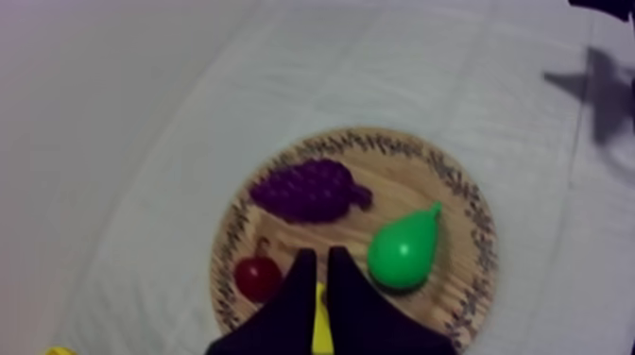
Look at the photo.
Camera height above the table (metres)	0.384
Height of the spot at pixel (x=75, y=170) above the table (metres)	0.110
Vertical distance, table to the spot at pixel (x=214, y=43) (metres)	0.031
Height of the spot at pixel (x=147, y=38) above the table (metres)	0.142
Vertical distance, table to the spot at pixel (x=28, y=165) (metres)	0.183
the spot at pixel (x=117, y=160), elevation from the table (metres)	0.052
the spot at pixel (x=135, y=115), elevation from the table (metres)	0.071
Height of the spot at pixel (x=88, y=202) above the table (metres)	0.059
